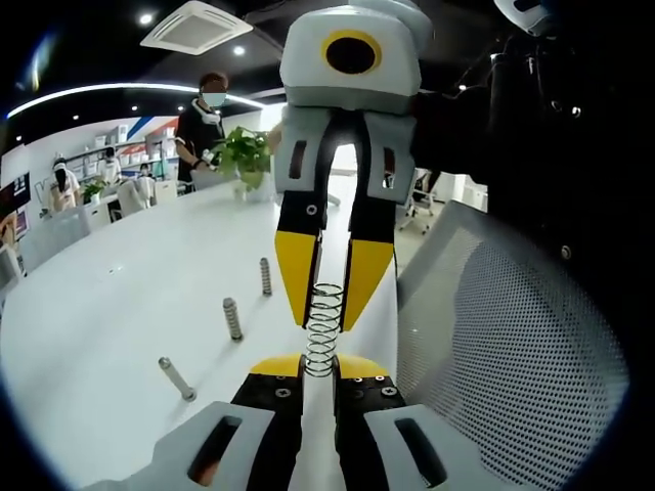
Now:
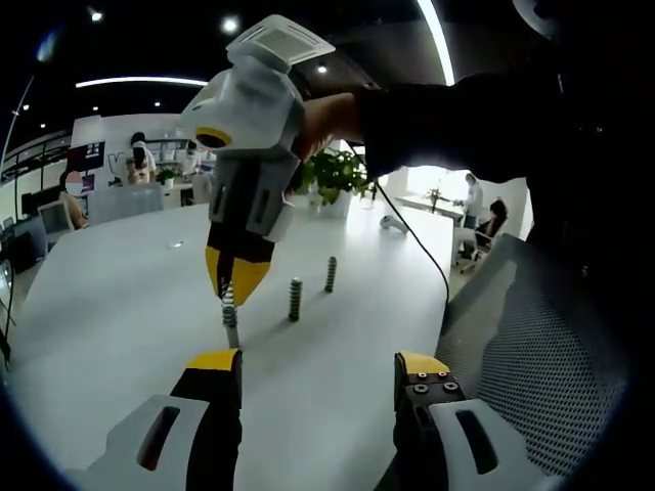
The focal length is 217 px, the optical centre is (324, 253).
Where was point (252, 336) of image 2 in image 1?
[202, 368]
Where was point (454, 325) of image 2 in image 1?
[408, 304]
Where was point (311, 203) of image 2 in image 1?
[236, 191]
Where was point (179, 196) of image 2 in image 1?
[107, 211]
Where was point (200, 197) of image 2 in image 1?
[127, 208]
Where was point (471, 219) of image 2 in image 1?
hidden
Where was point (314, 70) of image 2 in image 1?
[231, 52]
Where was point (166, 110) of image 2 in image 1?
[85, 122]
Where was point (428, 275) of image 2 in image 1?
hidden
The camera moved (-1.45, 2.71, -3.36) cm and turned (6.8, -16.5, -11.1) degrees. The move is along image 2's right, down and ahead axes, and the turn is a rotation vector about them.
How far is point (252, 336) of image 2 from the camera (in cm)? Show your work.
Match in image 1: (202, 368)
Lens distortion: too large to triangulate
Estimated depth ~ 23.5 cm
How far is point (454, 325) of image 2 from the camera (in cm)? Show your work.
Match in image 1: (408, 304)
Lens distortion: too large to triangulate
Estimated depth ~ 28.1 cm
